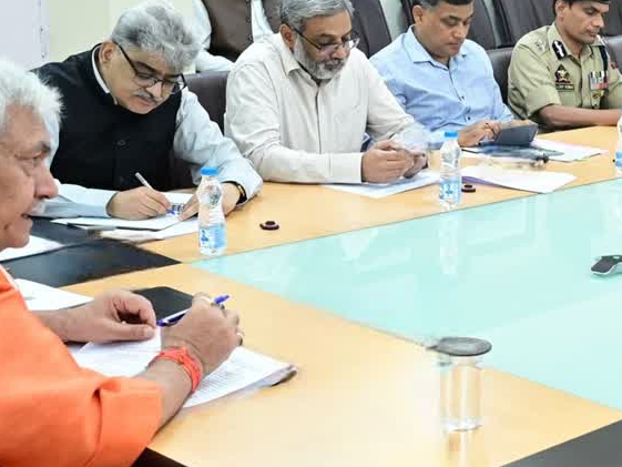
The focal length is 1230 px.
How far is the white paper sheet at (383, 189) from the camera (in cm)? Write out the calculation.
Edges: (333, 189), (438, 172)
Actual span across the view: about 27.9 cm
Span in pixels = sqrt((438 - 333)^2 + (189 - 172)^2) = 106 px
Distance from the camera = focal length * actual span / span in pixels = 1230 * 27.9 / 106 = 323.7 cm
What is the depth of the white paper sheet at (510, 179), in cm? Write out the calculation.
Edges: (460, 171), (573, 181)
Actual span across the view: about 30.8 cm
Span in pixels = sqrt((573 - 460)^2 + (181 - 171)^2) = 113 px
Distance from the camera = focal length * actual span / span in pixels = 1230 * 30.8 / 113 = 335.3 cm
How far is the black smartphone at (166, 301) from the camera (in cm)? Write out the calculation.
Edges: (133, 290), (192, 300)
Actual span across the view: about 10.7 cm
Span in pixels = sqrt((192 - 133)^2 + (300 - 290)^2) = 60 px
Distance from the camera = focal length * actual span / span in pixels = 1230 * 10.7 / 60 = 219.3 cm
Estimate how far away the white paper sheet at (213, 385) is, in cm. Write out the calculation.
Edges: (70, 346), (287, 378)
Actual span across the view: about 33.0 cm
Span in pixels = sqrt((287 - 70)^2 + (378 - 346)^2) = 219 px
Distance from the camera = focal length * actual span / span in pixels = 1230 * 33.0 / 219 = 185.3 cm
